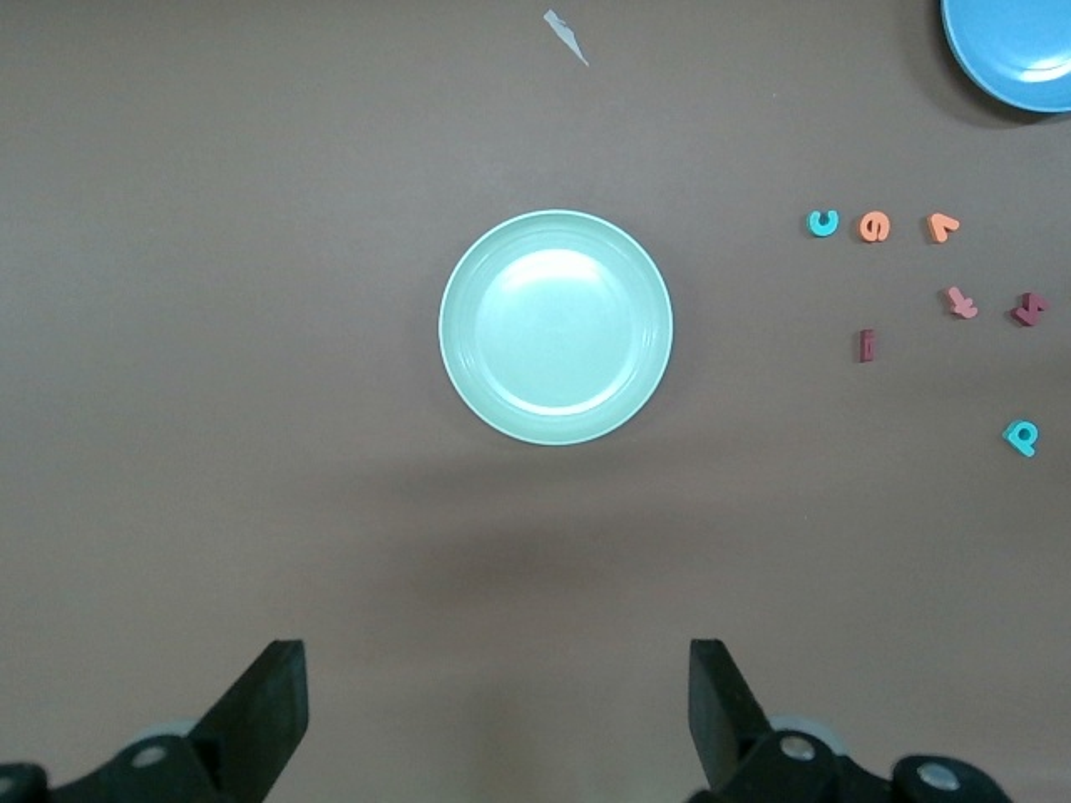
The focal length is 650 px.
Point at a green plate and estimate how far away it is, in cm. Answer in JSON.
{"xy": [556, 317], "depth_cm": 56.4}
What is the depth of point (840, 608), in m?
0.616
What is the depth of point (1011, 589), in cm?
61.6
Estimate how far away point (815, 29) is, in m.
0.538
